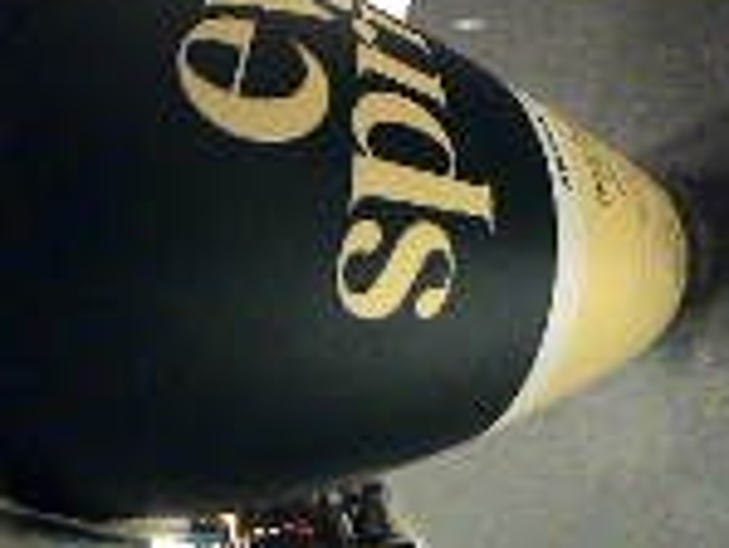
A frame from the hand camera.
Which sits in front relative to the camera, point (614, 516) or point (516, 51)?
Point (614, 516)

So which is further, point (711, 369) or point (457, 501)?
Point (457, 501)

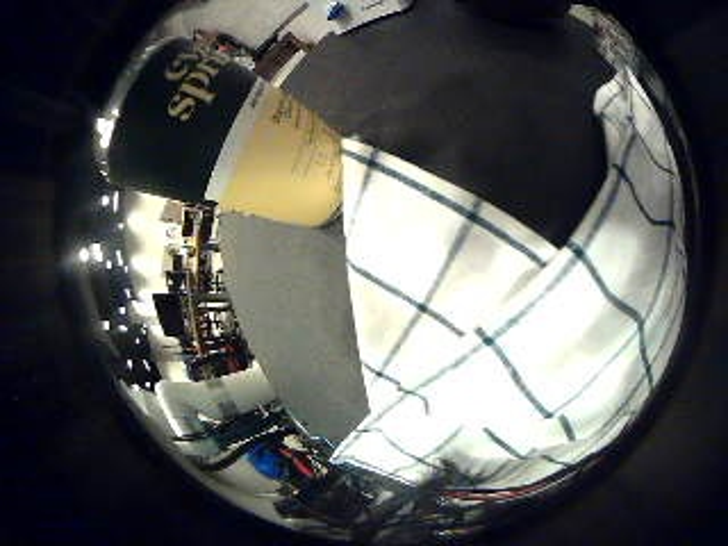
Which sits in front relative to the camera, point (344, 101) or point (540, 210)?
Point (540, 210)

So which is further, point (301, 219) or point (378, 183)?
Point (301, 219)

